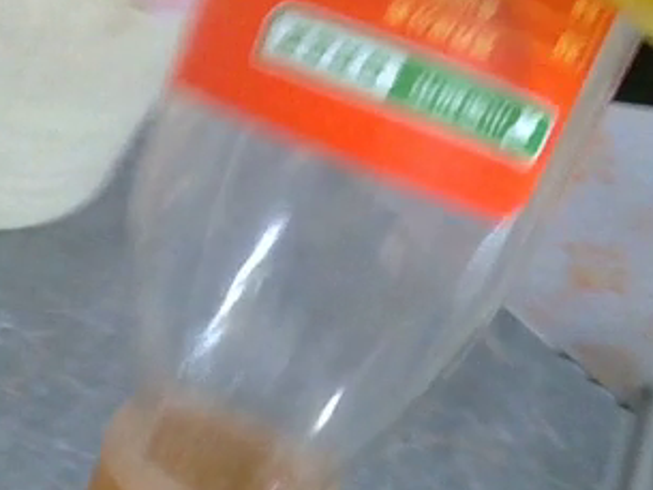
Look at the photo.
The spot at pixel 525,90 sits 105 millimeters from the camera.
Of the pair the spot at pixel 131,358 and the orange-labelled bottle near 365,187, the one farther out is the spot at pixel 131,358.
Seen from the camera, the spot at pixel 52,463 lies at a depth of 367 millimeters.
